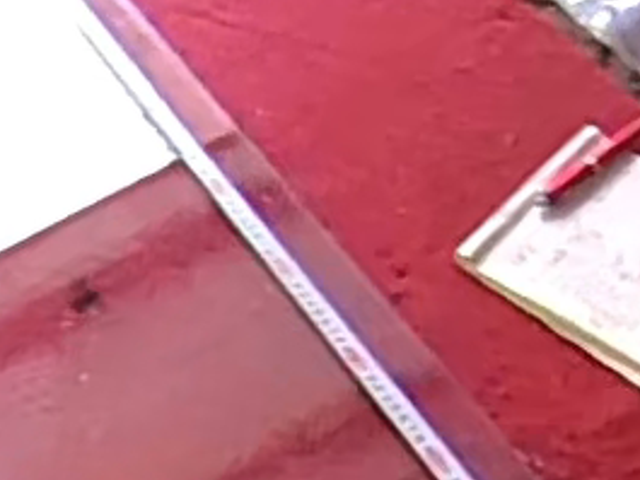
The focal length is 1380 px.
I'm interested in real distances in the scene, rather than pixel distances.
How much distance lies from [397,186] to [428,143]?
59 millimetres

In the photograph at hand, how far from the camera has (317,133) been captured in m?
1.150

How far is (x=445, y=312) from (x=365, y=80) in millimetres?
263

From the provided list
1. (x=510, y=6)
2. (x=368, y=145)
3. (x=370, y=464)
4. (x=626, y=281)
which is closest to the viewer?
(x=370, y=464)

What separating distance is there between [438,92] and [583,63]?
0.135 metres

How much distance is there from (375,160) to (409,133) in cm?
4.2

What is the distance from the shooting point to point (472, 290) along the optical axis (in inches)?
40.49

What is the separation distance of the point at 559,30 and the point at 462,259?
30.3 cm

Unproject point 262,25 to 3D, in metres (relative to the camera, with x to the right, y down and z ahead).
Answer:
(-0.054, -0.198, 1.267)

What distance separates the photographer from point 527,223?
1.056m

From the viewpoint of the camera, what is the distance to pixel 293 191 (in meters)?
1.098

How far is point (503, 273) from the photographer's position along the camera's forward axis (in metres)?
1.034

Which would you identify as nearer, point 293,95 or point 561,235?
point 561,235

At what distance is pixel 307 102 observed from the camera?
1175mm

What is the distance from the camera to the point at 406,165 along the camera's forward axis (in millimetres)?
1124

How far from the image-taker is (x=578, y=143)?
111.1cm

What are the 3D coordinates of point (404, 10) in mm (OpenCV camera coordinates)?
(77, -211, 1258)

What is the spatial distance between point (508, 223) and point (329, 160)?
161 millimetres

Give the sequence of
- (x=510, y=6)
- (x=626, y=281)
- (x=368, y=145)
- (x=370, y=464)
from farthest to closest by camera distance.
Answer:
1. (x=510, y=6)
2. (x=368, y=145)
3. (x=626, y=281)
4. (x=370, y=464)

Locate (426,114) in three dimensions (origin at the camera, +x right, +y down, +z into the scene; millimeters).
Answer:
(90, -106, 1164)

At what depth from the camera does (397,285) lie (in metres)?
1.035

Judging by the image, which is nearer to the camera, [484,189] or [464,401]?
[464,401]
